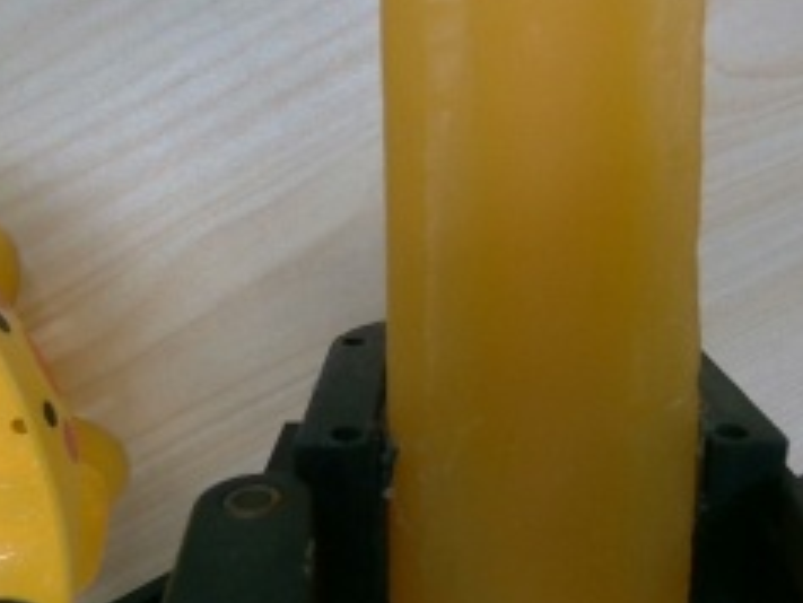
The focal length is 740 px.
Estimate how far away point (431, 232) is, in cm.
7.1
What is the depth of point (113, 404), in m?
0.197
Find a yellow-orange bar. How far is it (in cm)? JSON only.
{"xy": [540, 11], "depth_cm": 6.5}
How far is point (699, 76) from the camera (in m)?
0.071
